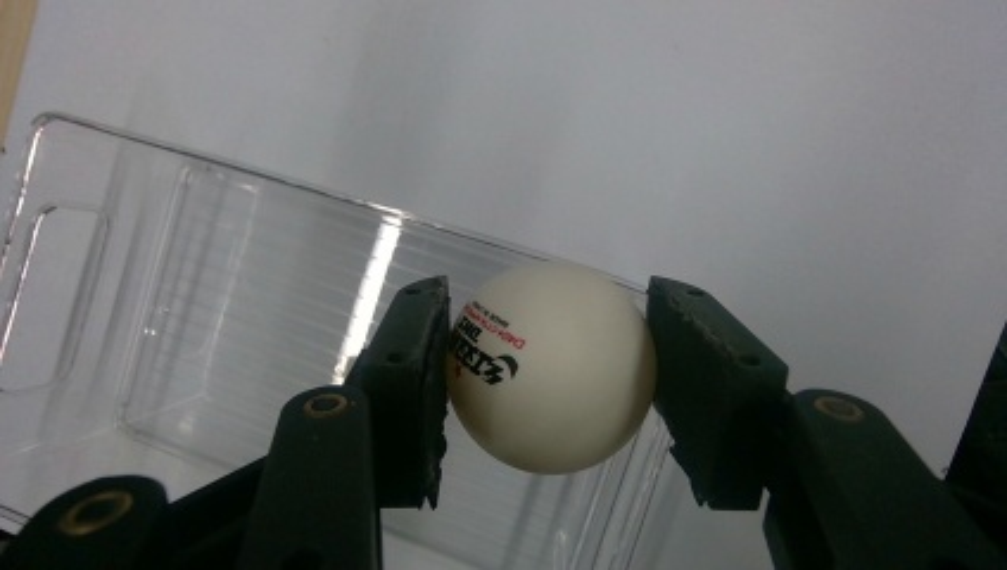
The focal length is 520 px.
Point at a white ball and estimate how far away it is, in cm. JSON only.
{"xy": [549, 359], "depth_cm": 7.5}
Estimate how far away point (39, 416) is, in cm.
28.9
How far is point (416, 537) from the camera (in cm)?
26.0
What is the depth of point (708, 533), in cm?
24.1
